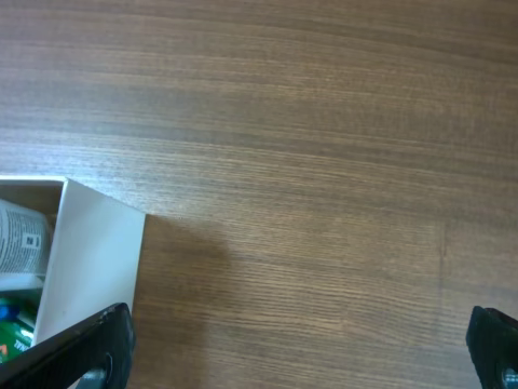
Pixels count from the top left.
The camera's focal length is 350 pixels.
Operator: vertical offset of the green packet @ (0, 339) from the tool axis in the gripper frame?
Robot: Down by 12.8 cm.
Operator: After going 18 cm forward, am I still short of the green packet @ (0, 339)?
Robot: No.
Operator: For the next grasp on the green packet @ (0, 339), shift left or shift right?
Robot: Left.
